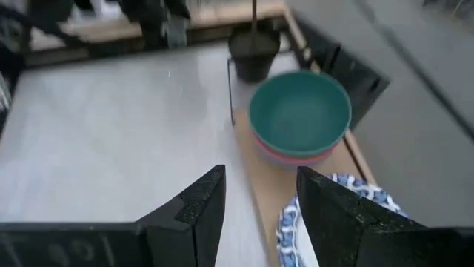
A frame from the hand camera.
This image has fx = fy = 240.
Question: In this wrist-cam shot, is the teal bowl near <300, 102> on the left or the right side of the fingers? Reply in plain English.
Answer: To reach the teal bowl near <300, 102>, the hand has to go right.

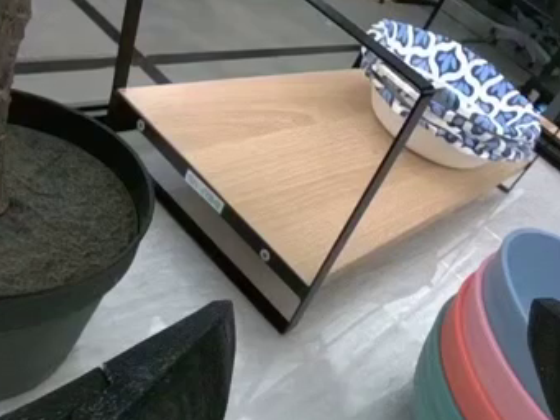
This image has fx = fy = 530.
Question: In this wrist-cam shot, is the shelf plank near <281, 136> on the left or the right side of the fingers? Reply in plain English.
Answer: To reach the shelf plank near <281, 136>, the hand has to go left.

